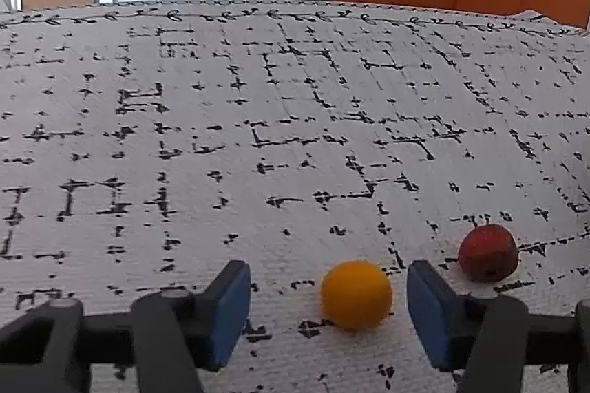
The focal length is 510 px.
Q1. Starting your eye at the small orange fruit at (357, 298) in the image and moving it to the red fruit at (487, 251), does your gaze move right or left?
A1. right

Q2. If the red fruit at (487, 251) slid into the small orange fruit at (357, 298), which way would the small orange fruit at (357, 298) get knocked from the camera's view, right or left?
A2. left

